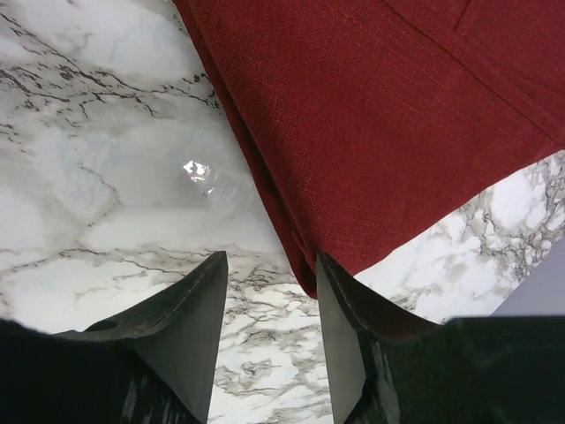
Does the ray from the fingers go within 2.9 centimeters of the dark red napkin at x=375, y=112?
No.

